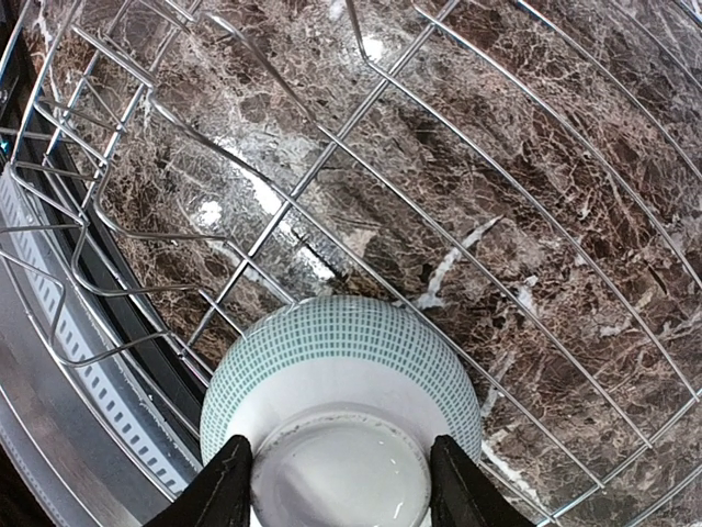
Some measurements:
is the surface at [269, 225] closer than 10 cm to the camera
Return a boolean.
False
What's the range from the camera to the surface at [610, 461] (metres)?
0.145 m
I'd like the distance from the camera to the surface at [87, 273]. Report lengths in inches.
9.0 in
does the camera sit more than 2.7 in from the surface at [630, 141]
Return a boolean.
True
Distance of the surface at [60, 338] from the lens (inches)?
9.9 in
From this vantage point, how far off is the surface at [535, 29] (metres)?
0.129 m
